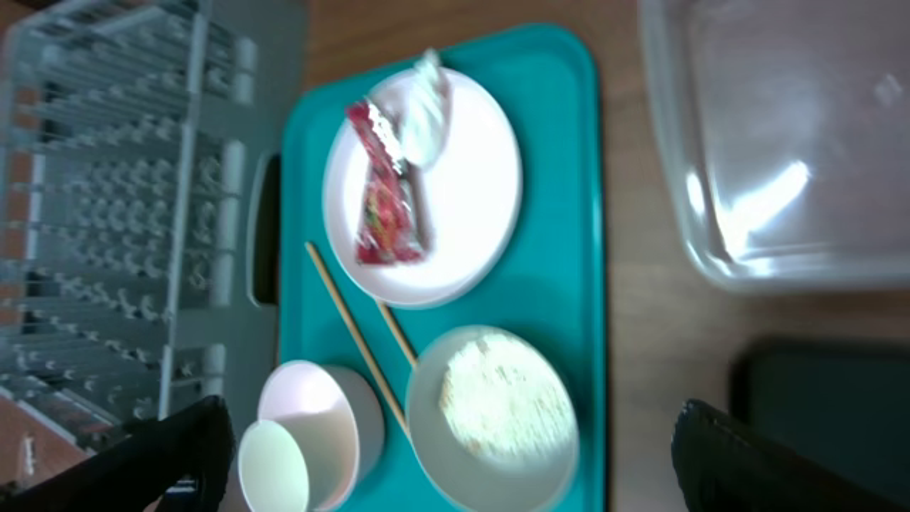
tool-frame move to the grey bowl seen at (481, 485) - 19 millimetres right, then 197 millimetres down, then 143 millimetres forward
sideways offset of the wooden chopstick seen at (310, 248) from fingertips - 136 millimetres left
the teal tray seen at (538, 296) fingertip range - 242 millimetres
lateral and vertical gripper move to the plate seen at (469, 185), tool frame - 13 millimetres right, then 28 millimetres down
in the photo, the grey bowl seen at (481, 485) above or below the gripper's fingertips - below
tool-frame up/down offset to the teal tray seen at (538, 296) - 93 millimetres down
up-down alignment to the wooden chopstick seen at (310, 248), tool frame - 107 millimetres down
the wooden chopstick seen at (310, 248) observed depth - 441 millimetres
